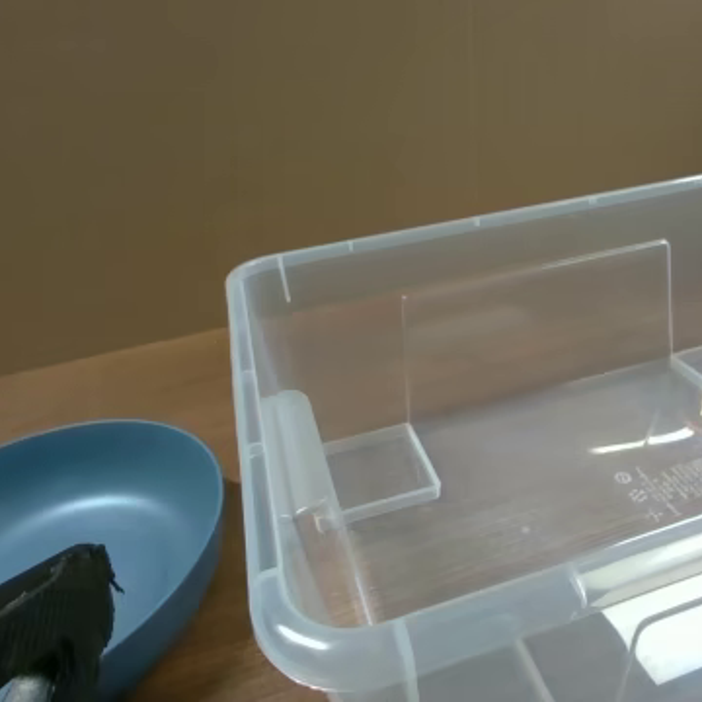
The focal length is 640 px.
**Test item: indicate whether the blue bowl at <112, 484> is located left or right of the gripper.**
left

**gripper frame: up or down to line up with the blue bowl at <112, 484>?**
down

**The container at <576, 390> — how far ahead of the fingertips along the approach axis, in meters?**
roughly 0.322 meters

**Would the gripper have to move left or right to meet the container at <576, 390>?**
right

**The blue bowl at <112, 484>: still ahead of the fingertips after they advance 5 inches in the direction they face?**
yes

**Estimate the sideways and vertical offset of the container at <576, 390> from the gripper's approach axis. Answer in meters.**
0.111 meters right, 0.151 meters down

